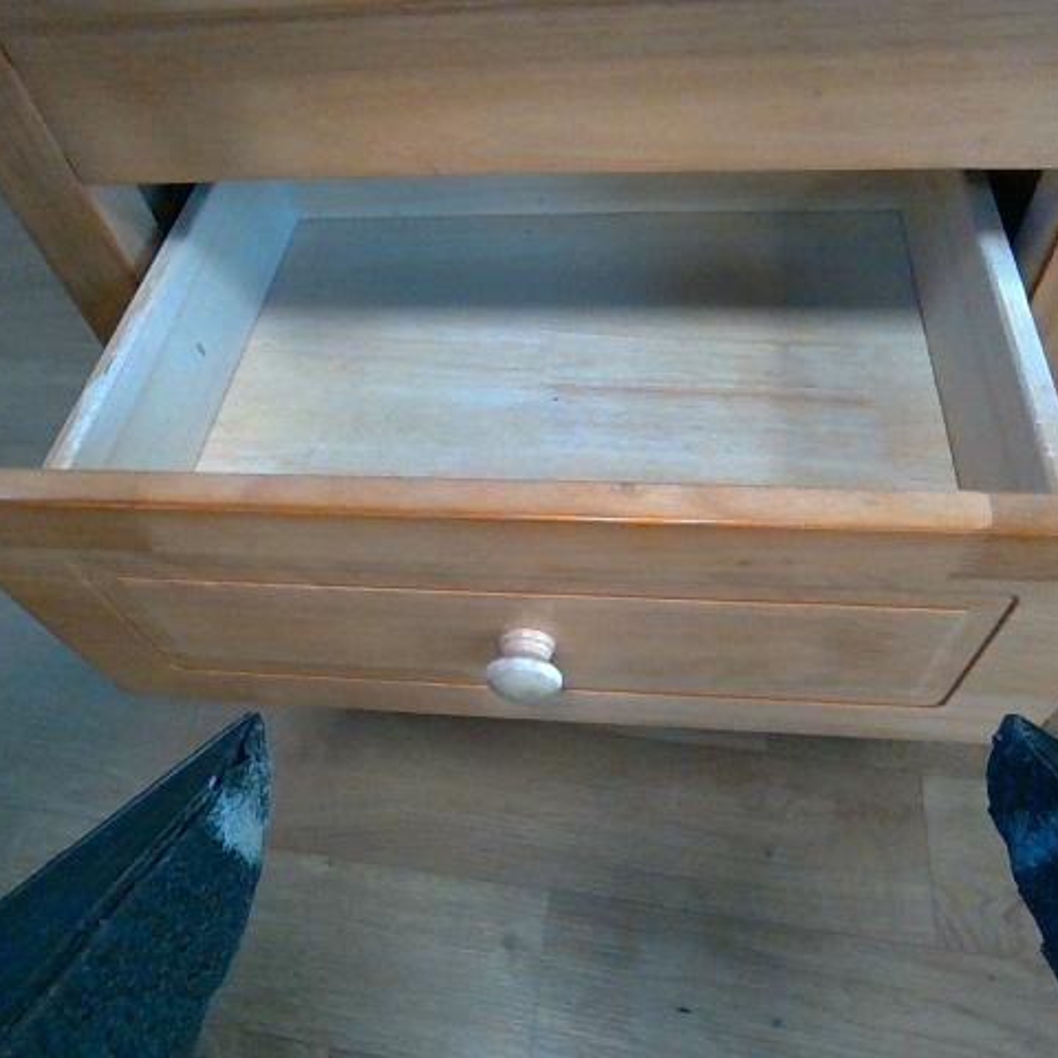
In the real world, how wide is the small round knob?
=> Somewhere near 21 millimeters.
Work out which of the small round knob and the drawer is closer to the camera.
=> Going with the drawer.
